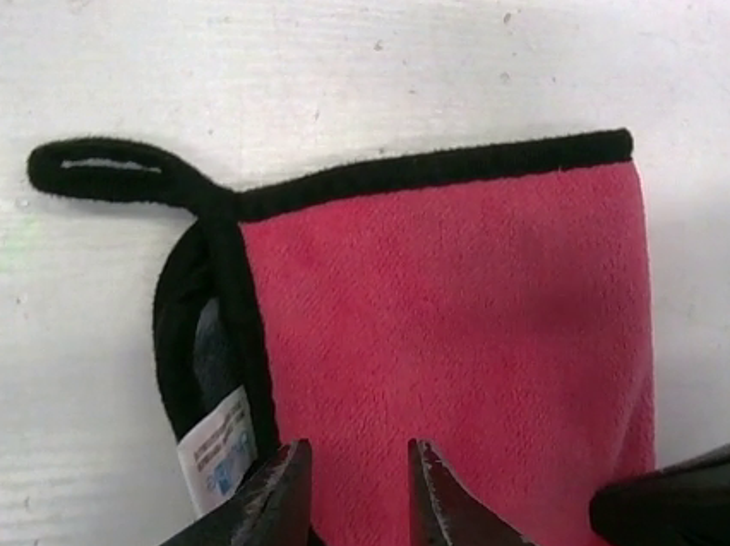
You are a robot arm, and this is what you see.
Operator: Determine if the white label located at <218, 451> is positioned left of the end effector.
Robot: Yes
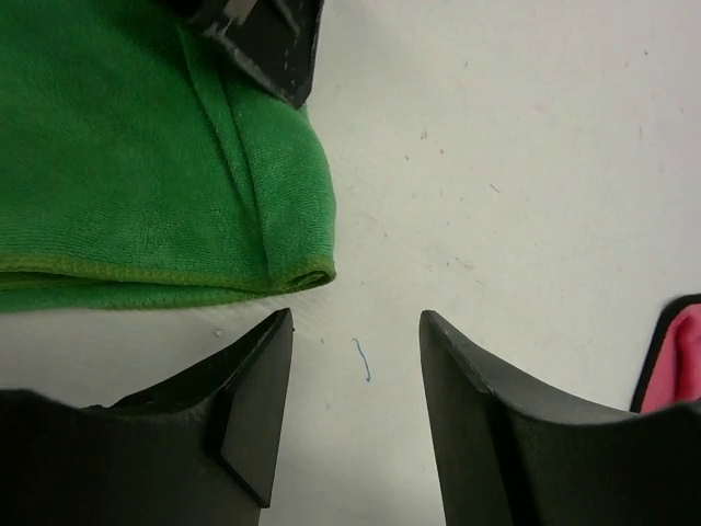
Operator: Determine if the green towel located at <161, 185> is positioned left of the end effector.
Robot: Yes
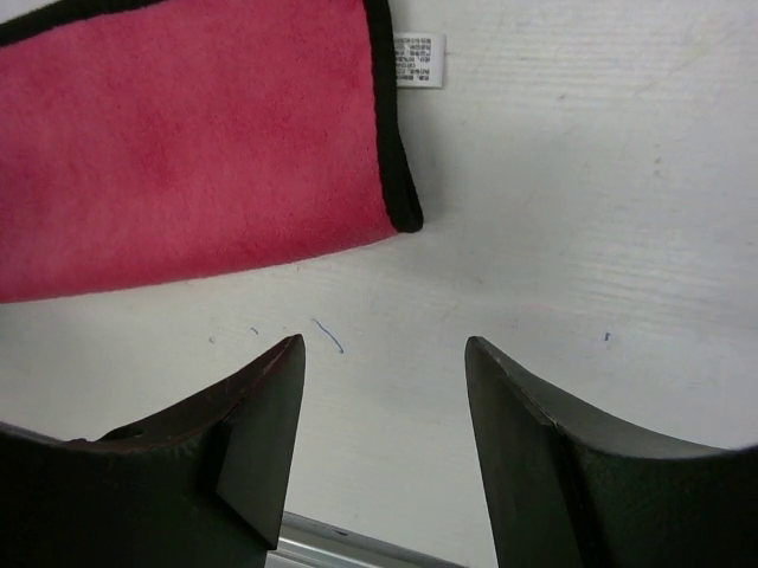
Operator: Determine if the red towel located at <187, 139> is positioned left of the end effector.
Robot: Yes
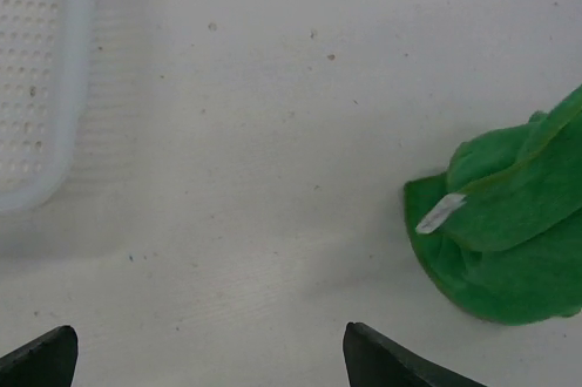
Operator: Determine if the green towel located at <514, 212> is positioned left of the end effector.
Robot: No
